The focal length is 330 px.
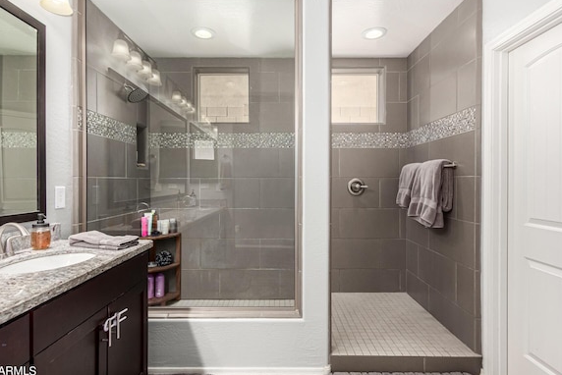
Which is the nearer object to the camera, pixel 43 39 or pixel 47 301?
pixel 47 301

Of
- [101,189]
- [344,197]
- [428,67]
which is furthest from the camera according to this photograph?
[344,197]

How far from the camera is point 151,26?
2.19 m

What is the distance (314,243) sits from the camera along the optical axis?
80.5 inches

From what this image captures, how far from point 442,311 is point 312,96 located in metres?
1.86

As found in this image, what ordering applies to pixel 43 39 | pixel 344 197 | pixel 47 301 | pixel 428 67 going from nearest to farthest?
pixel 47 301, pixel 43 39, pixel 428 67, pixel 344 197

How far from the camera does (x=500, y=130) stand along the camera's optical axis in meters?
1.86

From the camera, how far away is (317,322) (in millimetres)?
2042

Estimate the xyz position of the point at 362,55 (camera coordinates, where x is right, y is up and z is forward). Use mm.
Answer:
(772, 1260, 3126)

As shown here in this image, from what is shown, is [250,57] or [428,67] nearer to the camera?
[250,57]

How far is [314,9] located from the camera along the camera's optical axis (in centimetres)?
199

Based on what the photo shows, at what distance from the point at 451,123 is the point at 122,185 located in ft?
7.64

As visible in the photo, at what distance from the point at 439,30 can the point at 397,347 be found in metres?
2.28

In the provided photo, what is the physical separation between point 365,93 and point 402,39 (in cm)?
60

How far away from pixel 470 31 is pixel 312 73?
1.05m

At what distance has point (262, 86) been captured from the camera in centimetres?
222

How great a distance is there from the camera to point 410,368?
202cm

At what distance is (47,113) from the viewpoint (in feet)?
5.95

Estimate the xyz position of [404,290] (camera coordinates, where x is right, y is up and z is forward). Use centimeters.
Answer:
(120, -100, 324)

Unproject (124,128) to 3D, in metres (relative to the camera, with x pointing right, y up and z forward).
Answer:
(-1.08, 0.41, 2.27)

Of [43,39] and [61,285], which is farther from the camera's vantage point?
[43,39]

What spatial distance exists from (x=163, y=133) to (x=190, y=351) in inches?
56.7

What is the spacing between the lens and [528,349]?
179cm
